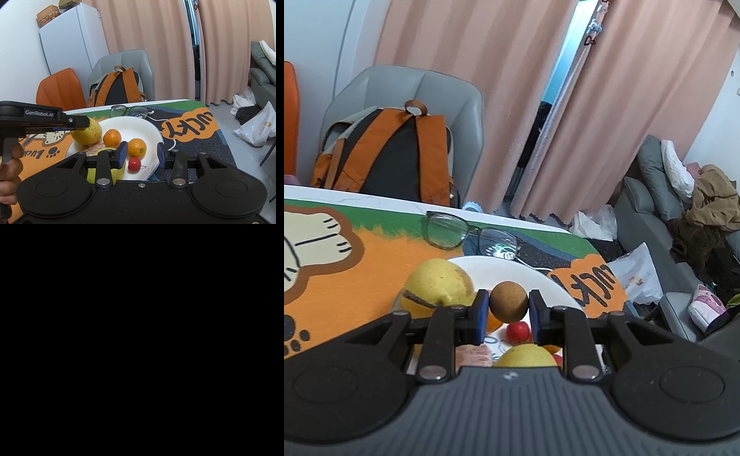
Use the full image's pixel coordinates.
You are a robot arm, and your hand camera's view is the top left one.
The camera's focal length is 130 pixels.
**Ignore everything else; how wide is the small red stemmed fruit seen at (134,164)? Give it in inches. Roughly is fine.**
1 in

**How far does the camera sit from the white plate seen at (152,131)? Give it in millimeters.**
261 mm

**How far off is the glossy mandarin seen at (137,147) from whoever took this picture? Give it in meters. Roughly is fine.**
0.23 m

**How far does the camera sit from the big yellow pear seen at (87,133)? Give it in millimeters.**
240 mm

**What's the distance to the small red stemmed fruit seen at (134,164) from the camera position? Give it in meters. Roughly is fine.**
0.21 m

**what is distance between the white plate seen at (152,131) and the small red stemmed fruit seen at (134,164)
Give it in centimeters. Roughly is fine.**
8 cm

